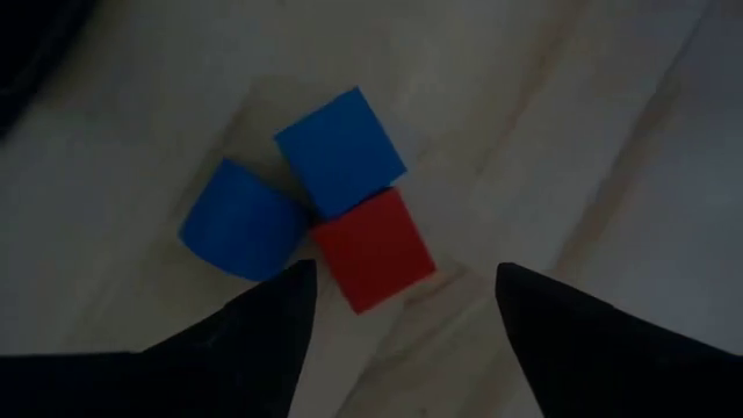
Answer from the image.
Input: Scanning the photo from top to bottom, which of the blue cube @ (340, 151) or the red cube @ (374, 246) would you reach last?
Output: the red cube
Input: With x counting up from the image's left edge, would assigning the red cube @ (374, 246)'s x to the blue rounded block @ (242, 221) by mistake give an x that is too small or too large?
Output: too large
Input: In standard image coordinates, where y grows downward, which of the red cube @ (374, 246) or the blue cube @ (340, 151) has the smaller y value?
Output: the blue cube
Input: To separate the blue rounded block @ (242, 221) from the red cube @ (374, 246) by inserting the gripper between them, on which side of the red cube @ (374, 246) does it enter in the image, left or right?
Output: left
